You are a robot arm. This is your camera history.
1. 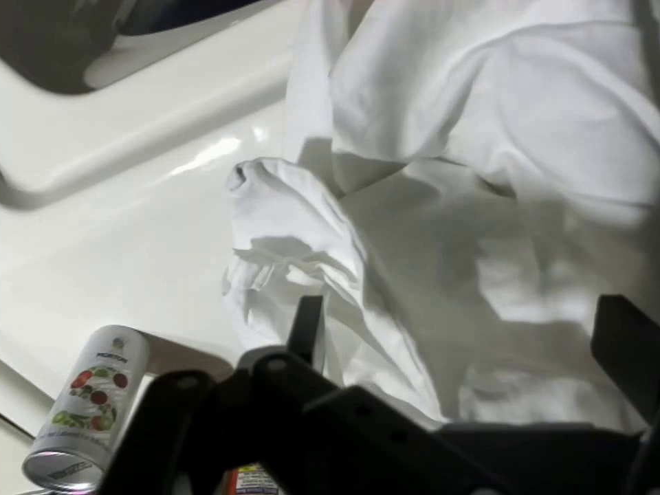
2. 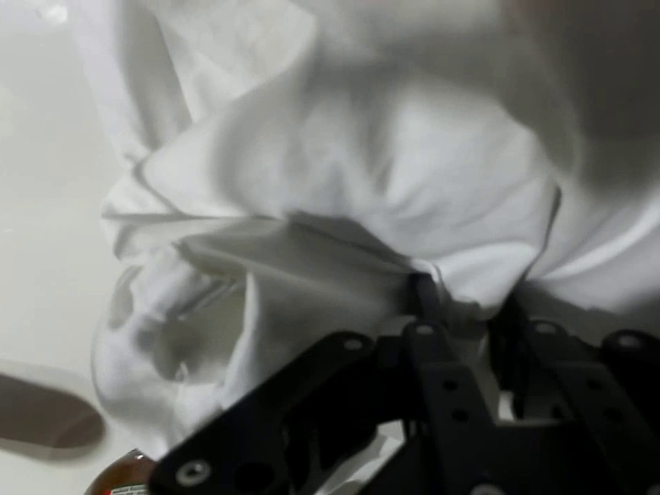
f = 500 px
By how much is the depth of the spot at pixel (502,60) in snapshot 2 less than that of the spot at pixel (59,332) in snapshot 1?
22 centimetres.
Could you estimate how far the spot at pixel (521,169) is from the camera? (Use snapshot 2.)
12 centimetres.
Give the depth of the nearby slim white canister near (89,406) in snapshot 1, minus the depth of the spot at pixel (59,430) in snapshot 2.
7 centimetres.
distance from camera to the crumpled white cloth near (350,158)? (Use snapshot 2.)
13 centimetres.
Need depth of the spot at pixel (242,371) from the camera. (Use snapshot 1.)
12 centimetres.
